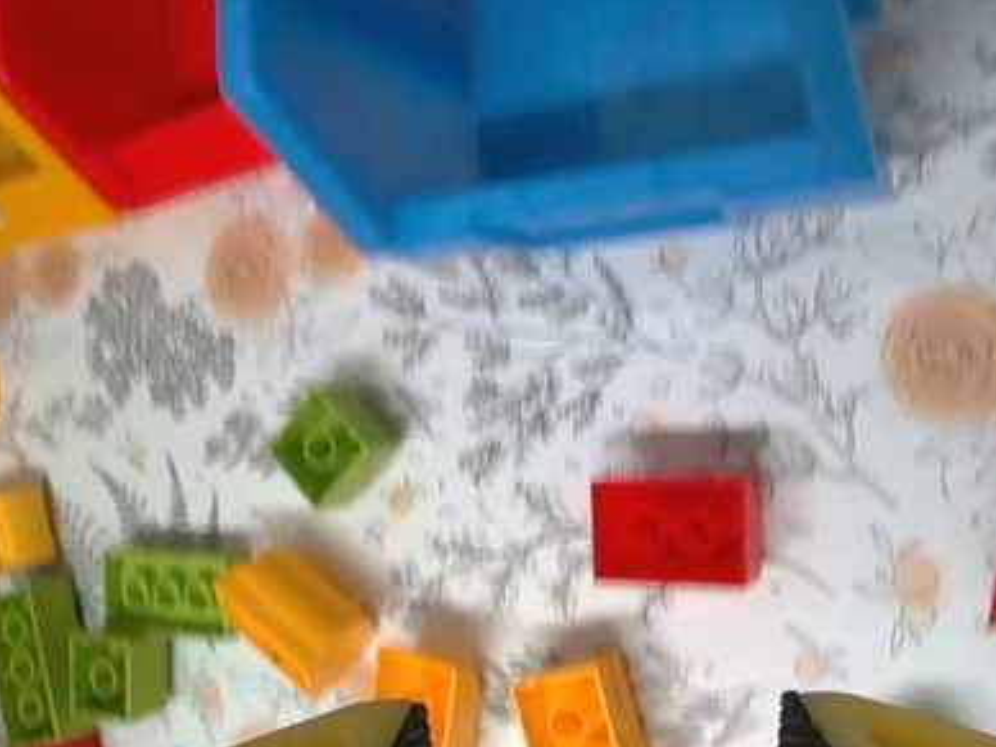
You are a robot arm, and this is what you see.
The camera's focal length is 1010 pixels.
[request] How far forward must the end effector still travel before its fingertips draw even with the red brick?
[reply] Approx. 0.177 m.
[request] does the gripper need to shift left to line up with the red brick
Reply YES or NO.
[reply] NO.
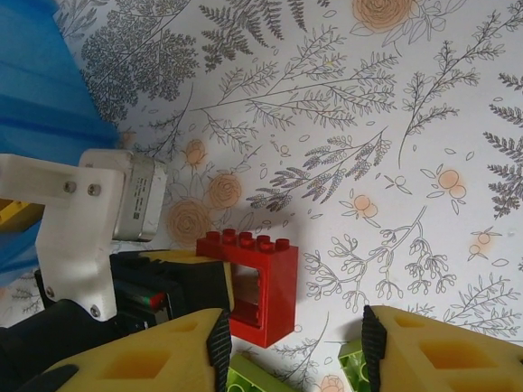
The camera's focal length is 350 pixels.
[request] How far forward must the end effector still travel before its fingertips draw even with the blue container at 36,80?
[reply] Approx. 0.192 m.
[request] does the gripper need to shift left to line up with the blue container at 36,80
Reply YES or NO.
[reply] YES.
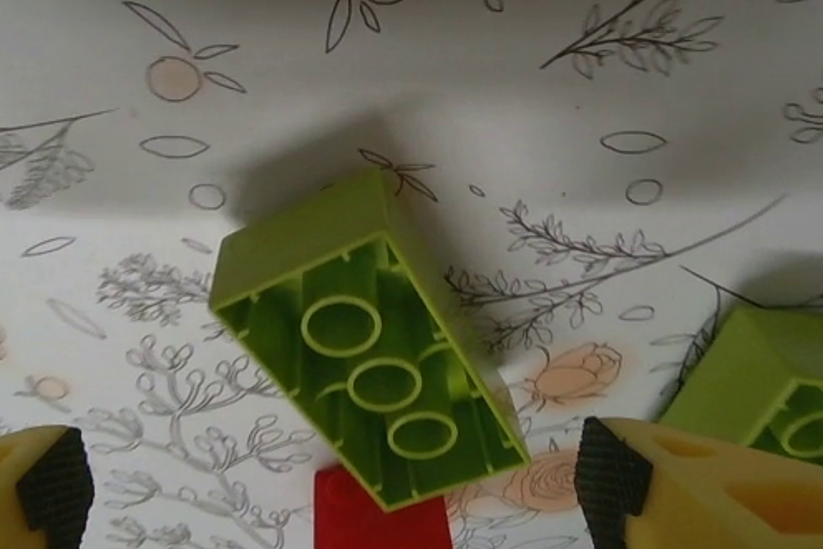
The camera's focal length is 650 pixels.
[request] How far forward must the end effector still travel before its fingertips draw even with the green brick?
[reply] Approx. 0.018 m.
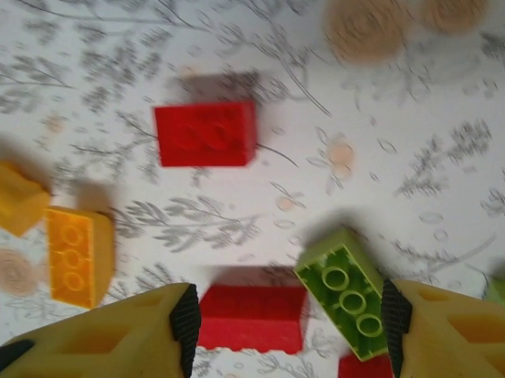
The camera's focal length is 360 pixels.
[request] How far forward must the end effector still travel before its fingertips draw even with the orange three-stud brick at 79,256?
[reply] Approx. 0.101 m.
